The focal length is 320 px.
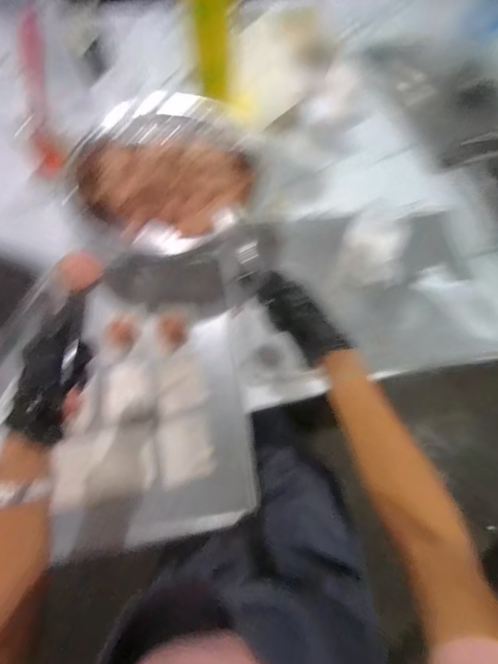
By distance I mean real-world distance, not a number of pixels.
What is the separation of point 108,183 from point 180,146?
0.503 feet

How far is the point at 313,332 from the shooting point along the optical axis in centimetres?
37.3

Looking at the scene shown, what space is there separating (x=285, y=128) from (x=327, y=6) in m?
0.574

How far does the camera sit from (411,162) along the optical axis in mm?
700

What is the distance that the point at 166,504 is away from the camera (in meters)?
0.438

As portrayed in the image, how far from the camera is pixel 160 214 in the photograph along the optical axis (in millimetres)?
615

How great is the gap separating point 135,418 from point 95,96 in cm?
79.8

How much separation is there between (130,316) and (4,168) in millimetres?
579

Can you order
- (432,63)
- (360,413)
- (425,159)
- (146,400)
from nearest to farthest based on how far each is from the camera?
1. (360,413)
2. (146,400)
3. (425,159)
4. (432,63)

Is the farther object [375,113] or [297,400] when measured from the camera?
[375,113]

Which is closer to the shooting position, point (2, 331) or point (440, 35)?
point (2, 331)

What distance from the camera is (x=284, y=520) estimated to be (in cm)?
45.6

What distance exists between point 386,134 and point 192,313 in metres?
0.617

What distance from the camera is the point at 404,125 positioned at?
736 millimetres

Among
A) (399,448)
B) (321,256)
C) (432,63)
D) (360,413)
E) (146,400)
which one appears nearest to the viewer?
(399,448)

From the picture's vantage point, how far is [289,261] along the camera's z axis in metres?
0.614

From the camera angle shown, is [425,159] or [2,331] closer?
[2,331]

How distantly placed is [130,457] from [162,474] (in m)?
0.055

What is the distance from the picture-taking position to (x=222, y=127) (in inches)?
23.28

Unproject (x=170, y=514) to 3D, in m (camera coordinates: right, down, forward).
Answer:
(-0.106, 0.247, 0.431)

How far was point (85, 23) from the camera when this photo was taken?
81.3 centimetres

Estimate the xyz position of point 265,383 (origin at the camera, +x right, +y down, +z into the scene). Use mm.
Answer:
(26, 84, 518)

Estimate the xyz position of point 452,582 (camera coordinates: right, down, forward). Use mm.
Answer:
(151, 186, 236)
